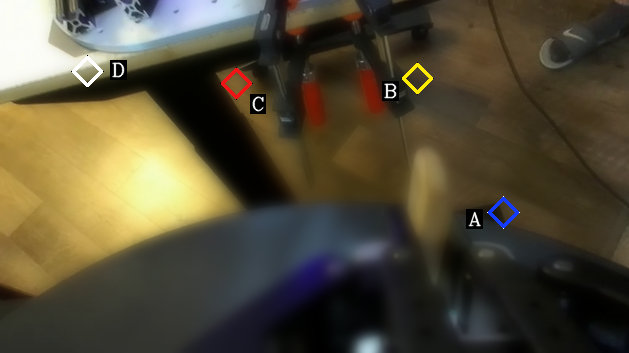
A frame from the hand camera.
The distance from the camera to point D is 0.48m.
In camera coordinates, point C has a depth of 1.69m.
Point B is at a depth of 1.51m.
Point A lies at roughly 1.21m from the camera.
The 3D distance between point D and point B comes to 1.20m.
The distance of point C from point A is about 1.02m.
